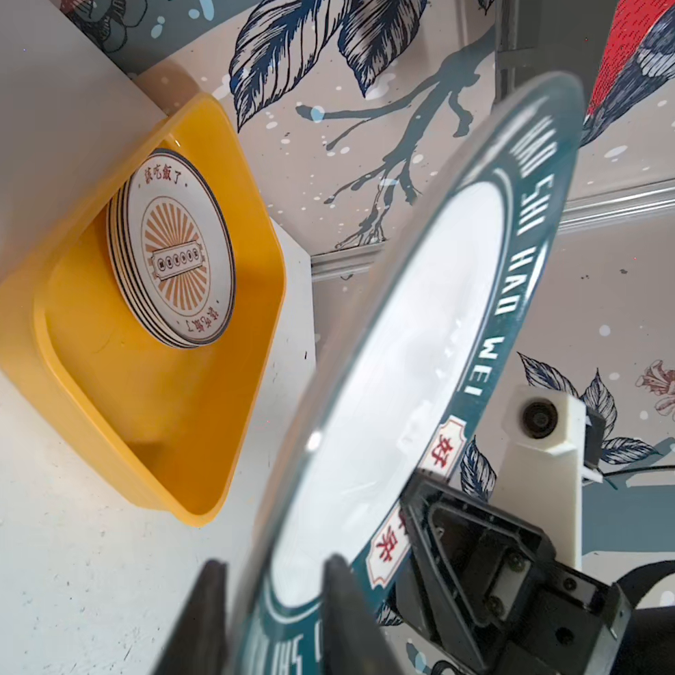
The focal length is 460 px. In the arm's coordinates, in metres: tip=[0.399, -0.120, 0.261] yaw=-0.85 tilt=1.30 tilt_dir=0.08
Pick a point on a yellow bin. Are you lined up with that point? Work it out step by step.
Yellow bin: pixel (150, 406)
Where the gripper would land, going straight down: (269, 579)
Gap right in the image ≈ 0.248 m, after correcting for the viewing angle (in raw pixels, the point is left of the landing spot)
Gap up in the image ≈ 0.112 m
Image right, in the arm's axes = (cos(yaw), sin(yaw)) = (cos(-0.85), sin(-0.85)) = (0.660, -0.751)
Image up, in the arm's axes = (-sin(yaw), cos(yaw)) = (0.751, 0.660)
Move = gap right × image right + gap up × image up = 0.248 × (0.660, -0.751) + 0.112 × (0.751, 0.660) = (0.248, -0.112) m
New position = tip + move = (0.399, -0.120) + (0.248, -0.112) = (0.647, -0.232) m
Length of the move = √(0.248² + (-0.112)²) = 0.272 m
Lined up (within 0.02 m)? 0.272 ≥ 0.02, so no
